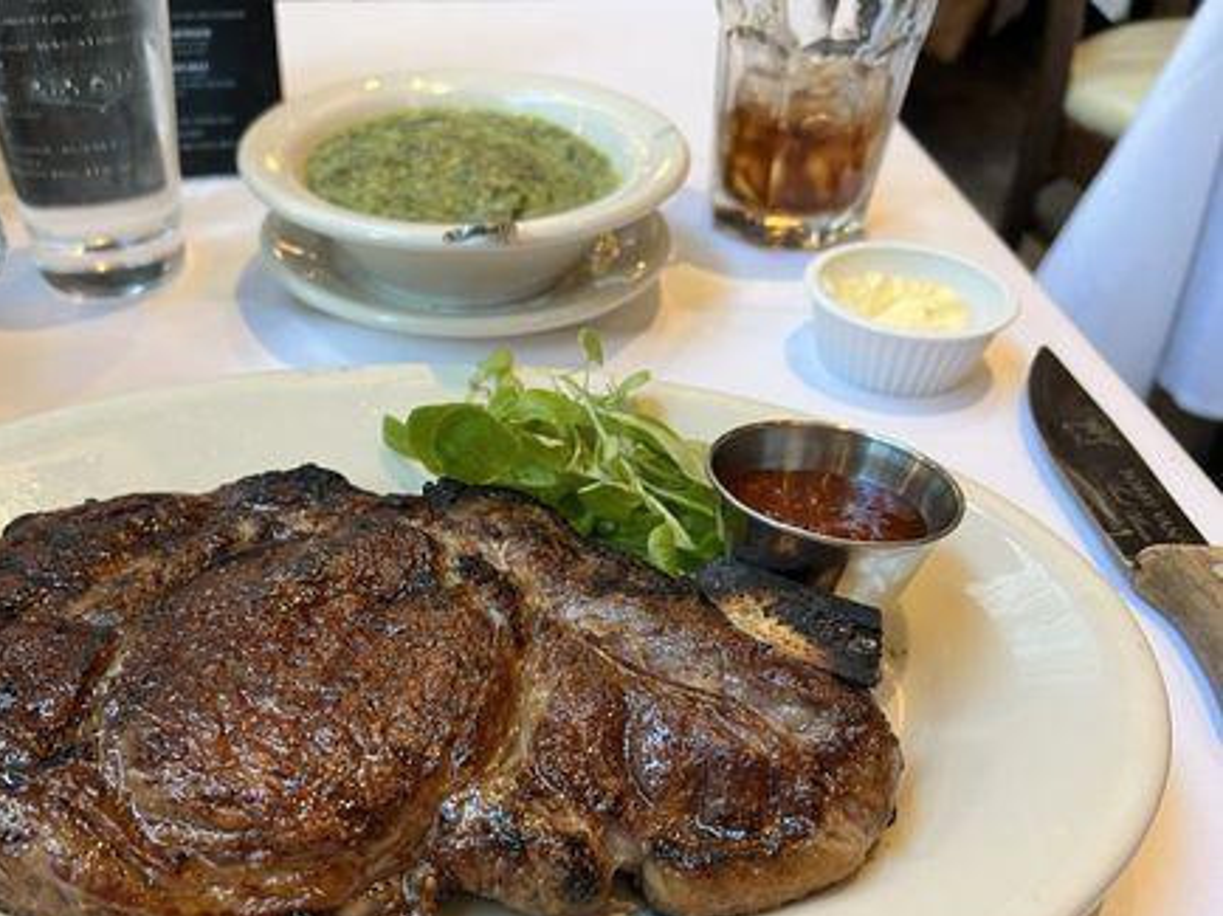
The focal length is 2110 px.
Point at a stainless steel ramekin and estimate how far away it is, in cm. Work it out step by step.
Position in the image: (818, 548)
Edges: (708, 472), (951, 531)
Span in the image = √((951 - 708)² + (531 - 472)²) = 250 px
Actual span ≈ 6.7 cm
Depth = focal length × actual span / span in the image = 2110 × 6.7 / 250 = 56.5 cm
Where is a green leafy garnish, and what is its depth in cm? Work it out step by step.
Position in the image: (573, 455)
Edges: (387, 418), (714, 511)
Span in the image = √((714 - 387)² + (511 - 418)²) = 340 px
Actual span ≈ 9.6 cm
Depth = focal length × actual span / span in the image = 2110 × 9.6 / 340 = 59.6 cm
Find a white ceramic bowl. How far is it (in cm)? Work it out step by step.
Position in the image: (429, 246)
Edges: (249, 184), (683, 178)
Span in the image = √((683 - 249)² + (184 - 178)²) = 434 px
Actual span ≈ 14.2 cm
Depth = focal length × actual span / span in the image = 2110 × 14.2 / 434 = 69.0 cm
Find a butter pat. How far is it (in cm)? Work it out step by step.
Position in the image: (900, 300)
Edges: (827, 286), (965, 314)
Span in the image = √((965 - 827)² + (314 - 286)²) = 141 px
Actual span ≈ 4.6 cm
Depth = focal length × actual span / span in the image = 2110 × 4.6 / 141 = 68.8 cm
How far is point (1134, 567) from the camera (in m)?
0.588
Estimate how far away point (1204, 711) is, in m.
0.555
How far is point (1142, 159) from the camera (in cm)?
86.9
